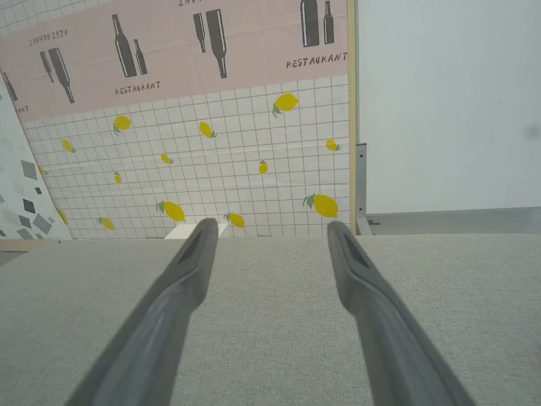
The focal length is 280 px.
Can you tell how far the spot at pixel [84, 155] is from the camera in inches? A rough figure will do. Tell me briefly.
42 inches.
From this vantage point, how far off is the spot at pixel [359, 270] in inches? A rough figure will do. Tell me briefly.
Approximately 4 inches.
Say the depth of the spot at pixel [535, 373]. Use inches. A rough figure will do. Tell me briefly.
Close to 9 inches.
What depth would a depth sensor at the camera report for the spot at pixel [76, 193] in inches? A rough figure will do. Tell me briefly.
Roughly 46 inches from the viewpoint.
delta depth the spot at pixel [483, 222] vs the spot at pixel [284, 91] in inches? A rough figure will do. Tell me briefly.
The spot at pixel [483, 222] is farther by 9 inches.
